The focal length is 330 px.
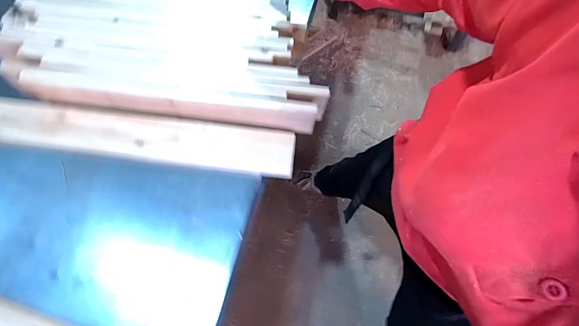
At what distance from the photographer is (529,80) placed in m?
0.188

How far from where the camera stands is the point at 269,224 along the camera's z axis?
1240 mm

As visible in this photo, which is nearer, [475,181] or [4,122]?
[475,181]

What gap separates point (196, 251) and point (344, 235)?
828mm

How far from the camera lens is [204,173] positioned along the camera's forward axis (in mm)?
565

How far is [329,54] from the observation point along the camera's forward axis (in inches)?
64.86

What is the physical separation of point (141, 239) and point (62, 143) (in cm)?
22.0

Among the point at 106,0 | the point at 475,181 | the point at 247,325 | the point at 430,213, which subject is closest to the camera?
the point at 475,181

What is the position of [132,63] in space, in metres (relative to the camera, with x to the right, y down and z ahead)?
(-0.271, -0.171, 0.550)

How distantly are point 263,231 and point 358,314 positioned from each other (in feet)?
1.387

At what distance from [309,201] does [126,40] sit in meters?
0.879

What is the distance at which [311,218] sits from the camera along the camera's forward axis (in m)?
1.267

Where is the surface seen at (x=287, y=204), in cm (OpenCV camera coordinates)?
(-1.1, 15.9, 127.4)

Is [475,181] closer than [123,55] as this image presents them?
Yes

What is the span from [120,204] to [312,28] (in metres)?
1.413

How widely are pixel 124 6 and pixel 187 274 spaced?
1.672ft

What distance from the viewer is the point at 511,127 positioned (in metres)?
0.201

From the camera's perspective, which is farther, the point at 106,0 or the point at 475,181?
the point at 106,0

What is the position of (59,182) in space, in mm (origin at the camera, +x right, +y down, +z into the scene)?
(-385, 33, 533)

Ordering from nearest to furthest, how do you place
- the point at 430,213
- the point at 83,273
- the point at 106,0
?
the point at 430,213 → the point at 83,273 → the point at 106,0

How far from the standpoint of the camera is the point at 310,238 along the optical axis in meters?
1.242

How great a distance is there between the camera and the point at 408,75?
1613mm

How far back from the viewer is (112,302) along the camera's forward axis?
1.476ft
